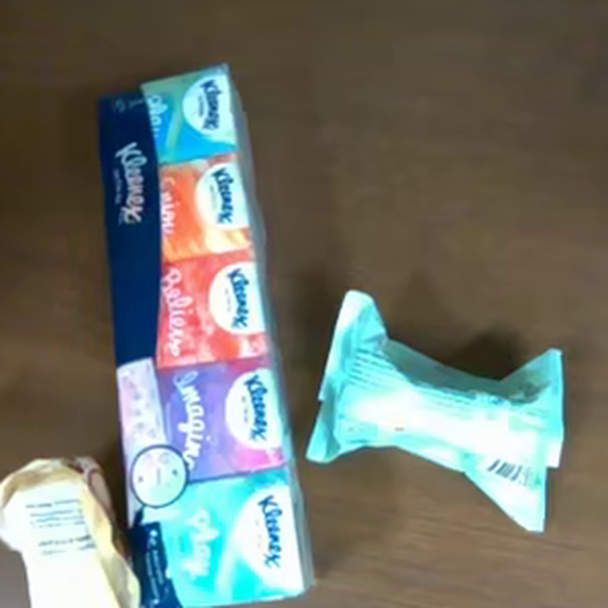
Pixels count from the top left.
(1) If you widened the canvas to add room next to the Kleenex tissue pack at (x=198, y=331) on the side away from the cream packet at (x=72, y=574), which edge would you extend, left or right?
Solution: right
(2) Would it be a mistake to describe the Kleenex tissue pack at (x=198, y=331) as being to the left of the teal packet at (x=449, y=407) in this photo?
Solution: no
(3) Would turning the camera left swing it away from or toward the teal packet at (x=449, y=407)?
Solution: away from
